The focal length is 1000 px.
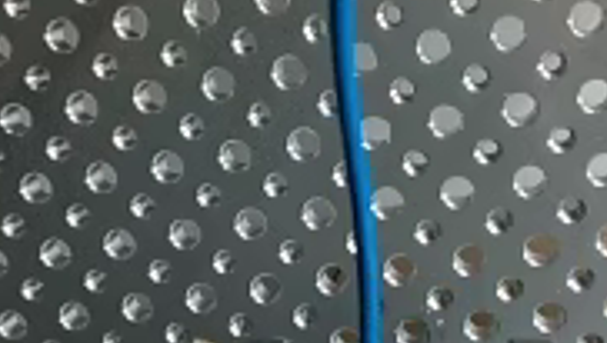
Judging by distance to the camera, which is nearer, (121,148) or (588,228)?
(588,228)

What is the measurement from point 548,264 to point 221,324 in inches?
3.84

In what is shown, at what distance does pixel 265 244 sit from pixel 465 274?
58mm

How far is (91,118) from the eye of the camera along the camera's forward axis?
0.958ft

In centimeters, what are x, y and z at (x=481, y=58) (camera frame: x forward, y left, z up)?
(26.8, -4.7, 3.0)

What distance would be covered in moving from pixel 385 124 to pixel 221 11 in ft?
0.174

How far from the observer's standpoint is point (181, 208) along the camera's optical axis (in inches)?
11.50

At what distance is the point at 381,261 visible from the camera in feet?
0.940

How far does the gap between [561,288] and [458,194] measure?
0.040 metres

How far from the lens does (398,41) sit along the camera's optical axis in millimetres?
271

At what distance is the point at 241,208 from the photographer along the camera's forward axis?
289mm

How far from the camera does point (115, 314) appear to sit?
303mm

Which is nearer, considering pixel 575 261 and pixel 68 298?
pixel 575 261

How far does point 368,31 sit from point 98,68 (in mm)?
76

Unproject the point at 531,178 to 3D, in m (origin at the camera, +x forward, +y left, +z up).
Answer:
(0.274, -0.063, -0.002)

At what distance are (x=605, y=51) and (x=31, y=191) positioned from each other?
0.167 m

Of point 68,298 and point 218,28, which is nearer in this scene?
point 218,28

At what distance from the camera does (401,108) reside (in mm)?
274

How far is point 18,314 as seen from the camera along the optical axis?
31.0 cm

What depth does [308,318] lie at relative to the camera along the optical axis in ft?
0.969

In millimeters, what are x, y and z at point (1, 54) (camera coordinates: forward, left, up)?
(295, 84, 32)
